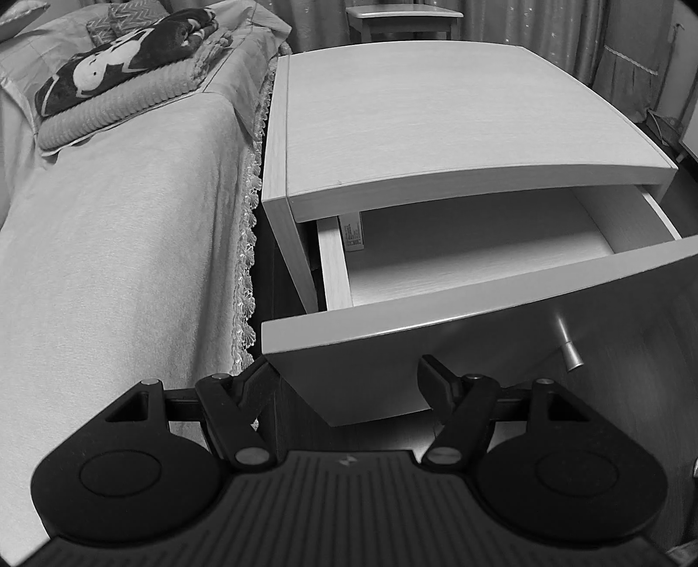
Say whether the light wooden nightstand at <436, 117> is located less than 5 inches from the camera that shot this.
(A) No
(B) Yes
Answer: (A) No
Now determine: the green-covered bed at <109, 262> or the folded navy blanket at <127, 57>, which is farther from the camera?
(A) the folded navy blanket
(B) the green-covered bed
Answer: (A) the folded navy blanket
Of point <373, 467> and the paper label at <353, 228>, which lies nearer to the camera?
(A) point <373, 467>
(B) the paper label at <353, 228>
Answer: (A) point <373, 467>
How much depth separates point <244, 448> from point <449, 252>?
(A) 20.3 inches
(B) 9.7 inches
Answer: (B) 9.7 inches
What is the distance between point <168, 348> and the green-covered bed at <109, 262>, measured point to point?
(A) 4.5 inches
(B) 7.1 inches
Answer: (A) 4.5 inches
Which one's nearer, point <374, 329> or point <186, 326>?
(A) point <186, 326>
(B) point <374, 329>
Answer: (B) point <374, 329>
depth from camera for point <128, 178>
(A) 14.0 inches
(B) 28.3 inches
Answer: (A) 14.0 inches
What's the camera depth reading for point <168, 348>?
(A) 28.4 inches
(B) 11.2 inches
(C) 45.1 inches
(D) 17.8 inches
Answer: (B) 11.2 inches
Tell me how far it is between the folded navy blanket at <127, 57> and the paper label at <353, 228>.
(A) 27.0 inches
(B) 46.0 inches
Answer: (A) 27.0 inches
